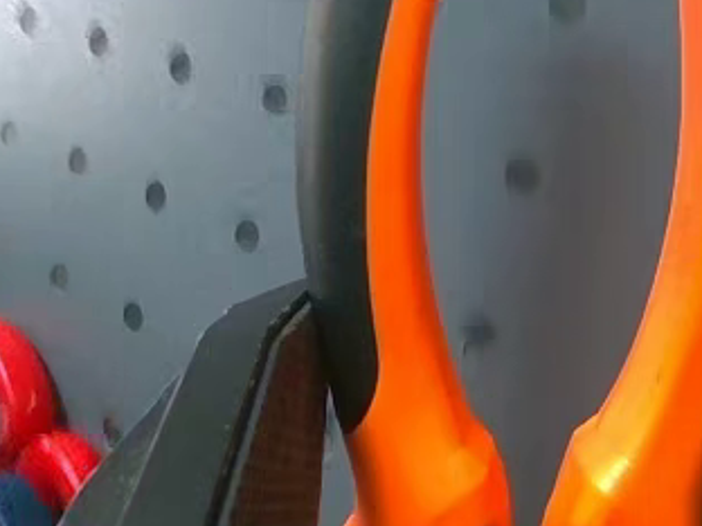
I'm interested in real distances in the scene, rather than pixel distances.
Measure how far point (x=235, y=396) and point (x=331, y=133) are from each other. ~26 mm
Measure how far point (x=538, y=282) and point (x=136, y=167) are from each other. ~89 mm
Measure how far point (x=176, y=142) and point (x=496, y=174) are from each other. ~68 mm
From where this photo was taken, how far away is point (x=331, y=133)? ~83 mm
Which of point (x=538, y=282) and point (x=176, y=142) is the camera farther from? point (x=176, y=142)
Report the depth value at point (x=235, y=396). ~75 mm
